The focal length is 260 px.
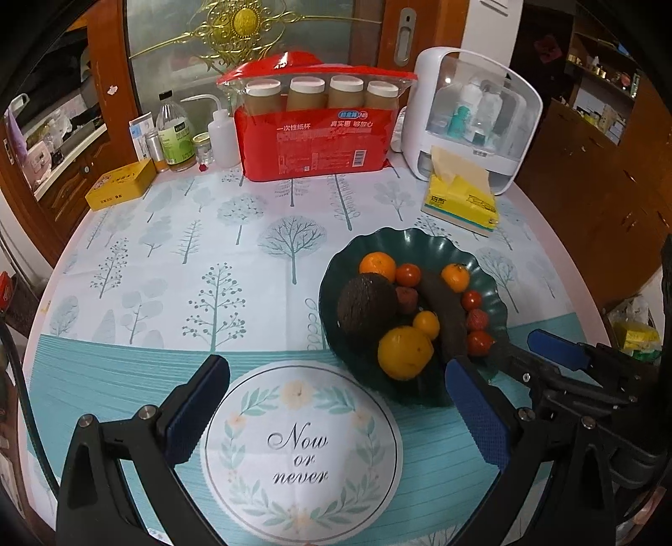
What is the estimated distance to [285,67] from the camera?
28.6 cm

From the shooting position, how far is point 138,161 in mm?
434

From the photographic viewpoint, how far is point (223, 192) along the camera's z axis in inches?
16.73

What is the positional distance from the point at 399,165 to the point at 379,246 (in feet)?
0.94

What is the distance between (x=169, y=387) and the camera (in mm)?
230

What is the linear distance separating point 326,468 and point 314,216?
34.1cm

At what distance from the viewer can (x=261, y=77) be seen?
0.922 ft

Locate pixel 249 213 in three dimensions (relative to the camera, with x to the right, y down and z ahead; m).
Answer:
(-0.138, -0.116, 0.394)

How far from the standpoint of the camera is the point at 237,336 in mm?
275

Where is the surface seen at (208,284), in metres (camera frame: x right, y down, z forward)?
(-0.166, 0.000, 0.312)

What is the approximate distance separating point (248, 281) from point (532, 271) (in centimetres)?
46.9

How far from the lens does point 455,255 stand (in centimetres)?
34.0

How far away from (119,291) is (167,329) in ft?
0.42

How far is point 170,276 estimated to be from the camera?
31.4 centimetres

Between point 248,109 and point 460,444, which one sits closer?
point 460,444

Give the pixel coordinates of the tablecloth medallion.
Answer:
(300, 458)

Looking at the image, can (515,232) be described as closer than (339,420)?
No

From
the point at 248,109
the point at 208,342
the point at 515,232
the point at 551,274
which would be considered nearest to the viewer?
the point at 208,342
